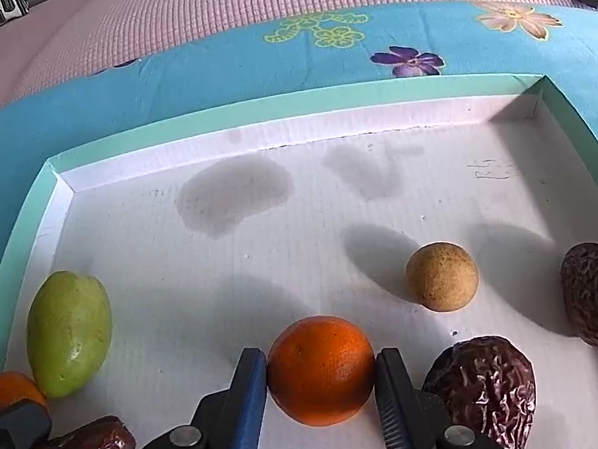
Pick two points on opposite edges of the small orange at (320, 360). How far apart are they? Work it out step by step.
True size ≈ 3.5 cm
Edge pixels: (320, 316), (320, 426)
Size in the image = 426 - 316 = 110 px
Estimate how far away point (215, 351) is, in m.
0.156
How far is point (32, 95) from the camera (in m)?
0.310
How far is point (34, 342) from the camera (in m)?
0.130
